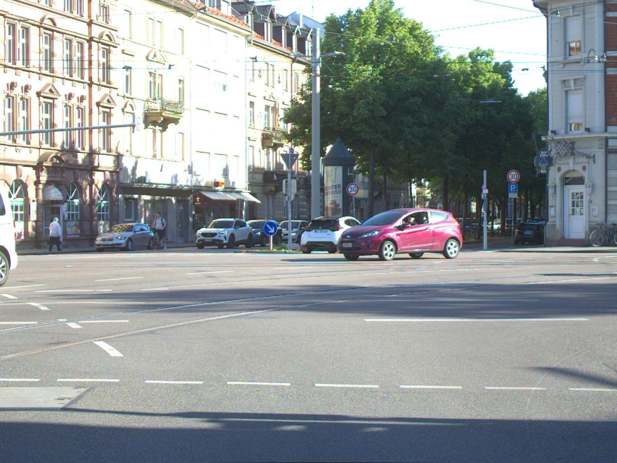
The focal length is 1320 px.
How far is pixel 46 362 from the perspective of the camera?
1224 centimetres

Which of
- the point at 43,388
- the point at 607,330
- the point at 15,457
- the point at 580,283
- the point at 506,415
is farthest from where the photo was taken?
the point at 580,283

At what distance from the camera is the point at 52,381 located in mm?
10851

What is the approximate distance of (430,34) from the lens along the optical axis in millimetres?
70171

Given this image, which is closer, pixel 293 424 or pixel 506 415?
pixel 293 424

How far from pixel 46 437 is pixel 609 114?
51.8 meters

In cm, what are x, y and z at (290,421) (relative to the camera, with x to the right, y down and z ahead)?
(-12, 131, 922)

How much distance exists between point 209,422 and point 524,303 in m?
11.6

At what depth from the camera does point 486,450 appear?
8.32 meters

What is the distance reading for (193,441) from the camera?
8.41m

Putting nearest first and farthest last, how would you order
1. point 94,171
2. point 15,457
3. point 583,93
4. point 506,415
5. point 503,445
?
point 15,457, point 503,445, point 506,415, point 583,93, point 94,171

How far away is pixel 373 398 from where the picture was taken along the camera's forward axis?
408 inches

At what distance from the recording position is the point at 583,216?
59.1 m

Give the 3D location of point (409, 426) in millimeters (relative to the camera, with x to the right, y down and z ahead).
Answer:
(692, 1327, 9062)

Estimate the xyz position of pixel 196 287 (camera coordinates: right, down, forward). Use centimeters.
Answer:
(-199, 98, 2352)

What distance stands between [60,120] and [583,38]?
2756 centimetres

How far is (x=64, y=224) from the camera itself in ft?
213

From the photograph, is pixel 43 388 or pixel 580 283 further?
pixel 580 283

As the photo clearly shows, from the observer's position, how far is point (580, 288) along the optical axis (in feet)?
76.7

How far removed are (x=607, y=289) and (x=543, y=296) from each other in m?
2.06

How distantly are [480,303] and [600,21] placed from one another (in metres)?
40.4

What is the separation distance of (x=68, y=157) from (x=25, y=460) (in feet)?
206

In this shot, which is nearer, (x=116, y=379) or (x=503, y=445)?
(x=503, y=445)
